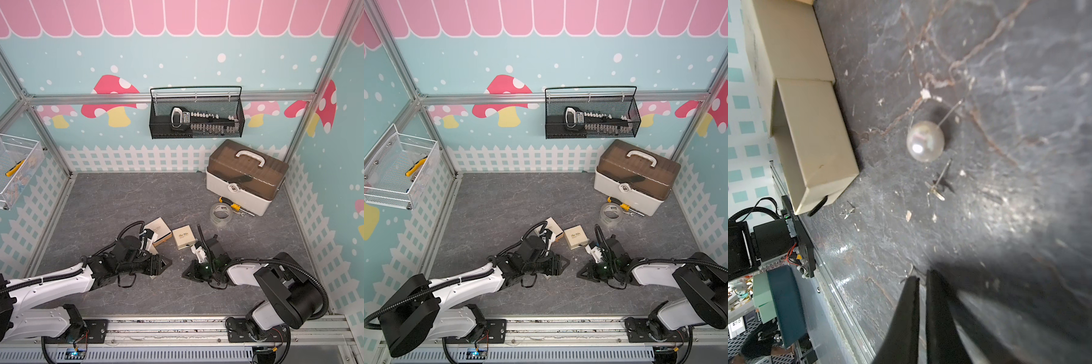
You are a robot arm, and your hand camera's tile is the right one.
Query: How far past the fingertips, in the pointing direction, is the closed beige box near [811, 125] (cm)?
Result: 5.7 centimeters.
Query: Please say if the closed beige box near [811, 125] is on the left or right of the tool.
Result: Left.
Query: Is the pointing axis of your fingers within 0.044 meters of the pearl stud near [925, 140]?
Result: No.
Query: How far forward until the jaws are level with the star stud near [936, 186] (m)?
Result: 0.009 meters.
